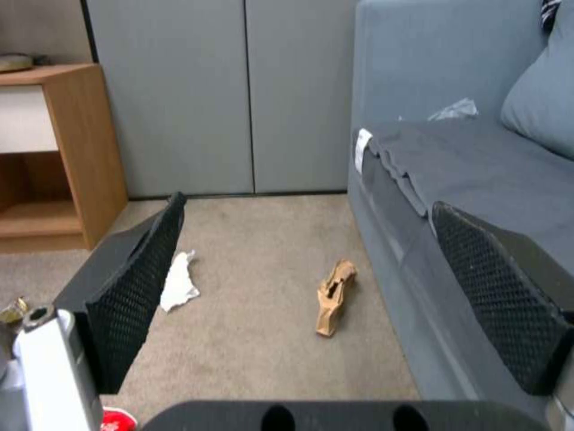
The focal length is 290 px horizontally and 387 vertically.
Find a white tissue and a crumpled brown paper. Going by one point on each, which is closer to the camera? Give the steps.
White tissue: at (177, 283), depth ≈ 80.4 cm
Crumpled brown paper: at (333, 297), depth ≈ 69.6 cm
Compare the depths: 69.6 < 80.4
Answer: crumpled brown paper
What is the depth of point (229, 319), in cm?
72.8
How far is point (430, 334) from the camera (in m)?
0.46
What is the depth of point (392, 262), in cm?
64.8
